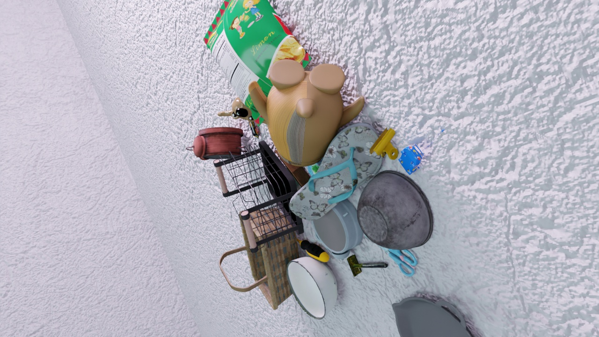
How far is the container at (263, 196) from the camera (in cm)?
99.9
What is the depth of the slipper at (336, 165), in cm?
78.6
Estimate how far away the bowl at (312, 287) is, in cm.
104.5
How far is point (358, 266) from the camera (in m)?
0.867
